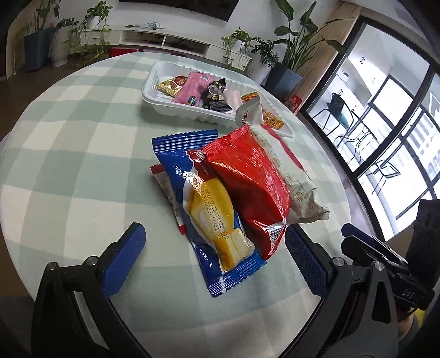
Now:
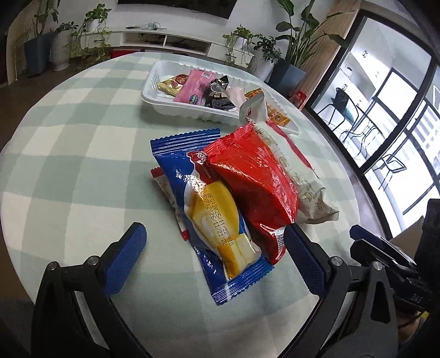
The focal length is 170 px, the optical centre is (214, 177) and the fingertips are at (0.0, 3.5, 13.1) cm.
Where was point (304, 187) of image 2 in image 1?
[296, 187]
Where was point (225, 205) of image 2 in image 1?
[221, 201]
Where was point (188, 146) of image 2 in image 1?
[187, 145]
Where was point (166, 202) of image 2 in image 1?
[165, 198]
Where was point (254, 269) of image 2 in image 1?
[248, 263]
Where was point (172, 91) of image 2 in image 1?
[171, 92]
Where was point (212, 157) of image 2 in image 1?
[210, 156]
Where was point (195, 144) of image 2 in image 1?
[194, 143]
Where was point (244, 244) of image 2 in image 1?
[238, 238]
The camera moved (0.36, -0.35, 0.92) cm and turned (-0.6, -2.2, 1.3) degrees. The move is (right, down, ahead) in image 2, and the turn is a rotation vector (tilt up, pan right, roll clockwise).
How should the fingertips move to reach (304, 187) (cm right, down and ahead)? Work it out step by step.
In image 1: (296, 187)
Lens distortion: too large to triangulate
Depth by eye ≈ 16.5 cm
Right of the camera ≈ 9.8 cm
Down from the camera ≈ 1.1 cm
Offset = (right, down, depth) − fingertips = (9.8, 1.1, 16.5) − (0.0, 3.5, 13.1) = (9.8, -2.4, 3.4) cm
Would closing now pinch that exact spot? no
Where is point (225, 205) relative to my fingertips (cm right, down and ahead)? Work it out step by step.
In image 1: (221, 201)
Lens distortion: small
With the camera's turn undone = (221, 201) rotated by (0.6, 2.2, -1.3) degrees = (228, 199)
Parallax in y = 199 − 205 = -6 px, too small to triangulate
Depth by eye ≈ 13.4 cm
Right of the camera = (x − centre x) × depth / focal length = (225 − 214) × 13.4 / 170 = 0.9 cm
Down from the camera = (y − centre y) × depth / focal length = (205 − 177) × 13.4 / 170 = 2.2 cm
Offset = (right, down, depth) − fingertips = (0.9, 2.2, 13.4) − (0.0, 3.5, 13.1) = (0.9, -1.3, 0.3) cm
Would closing now pinch that exact spot? maybe
